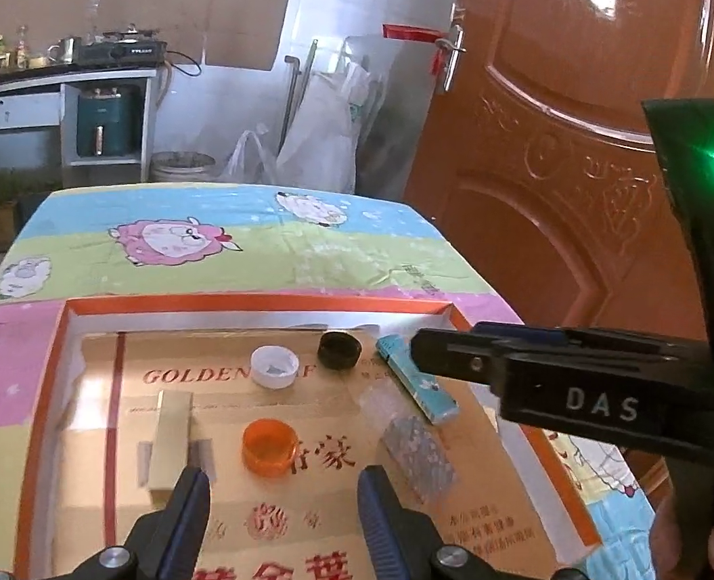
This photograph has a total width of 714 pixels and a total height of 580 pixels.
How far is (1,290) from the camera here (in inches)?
10.10

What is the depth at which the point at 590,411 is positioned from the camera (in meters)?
0.093

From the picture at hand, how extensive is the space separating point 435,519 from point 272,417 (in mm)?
113

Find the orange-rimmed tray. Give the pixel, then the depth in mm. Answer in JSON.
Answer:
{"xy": [47, 411], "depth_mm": 166}

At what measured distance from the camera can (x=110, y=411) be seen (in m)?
0.199

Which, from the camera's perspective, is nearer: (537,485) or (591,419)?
(591,419)

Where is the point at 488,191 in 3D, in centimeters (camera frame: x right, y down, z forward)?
(28.2, -21.6, 83.8)

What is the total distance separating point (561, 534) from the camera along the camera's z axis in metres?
0.209

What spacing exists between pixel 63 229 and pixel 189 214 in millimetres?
146

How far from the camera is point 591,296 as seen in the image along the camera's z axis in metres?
0.609

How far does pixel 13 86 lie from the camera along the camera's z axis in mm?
956

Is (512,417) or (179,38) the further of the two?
(179,38)

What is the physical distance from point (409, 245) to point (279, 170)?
3.655 feet

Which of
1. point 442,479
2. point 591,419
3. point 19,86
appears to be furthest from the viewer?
point 19,86

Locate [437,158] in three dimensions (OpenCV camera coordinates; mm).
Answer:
(207, -332, 997)

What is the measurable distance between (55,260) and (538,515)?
447 millimetres

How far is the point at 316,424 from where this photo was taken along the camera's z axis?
235 mm

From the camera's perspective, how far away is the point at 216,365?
255mm
